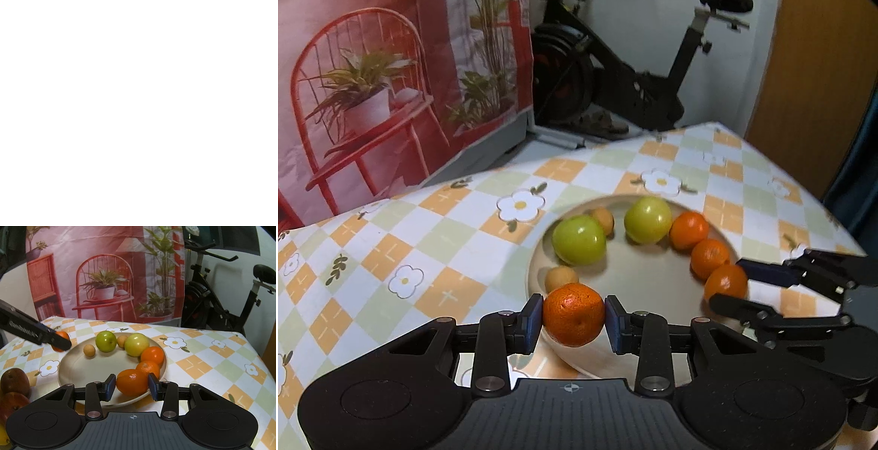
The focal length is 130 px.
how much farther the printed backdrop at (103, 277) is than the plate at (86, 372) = 55.3cm
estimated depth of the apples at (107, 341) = 25.5cm
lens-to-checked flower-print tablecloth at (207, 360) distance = 23.2cm
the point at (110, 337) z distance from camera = 25.7cm
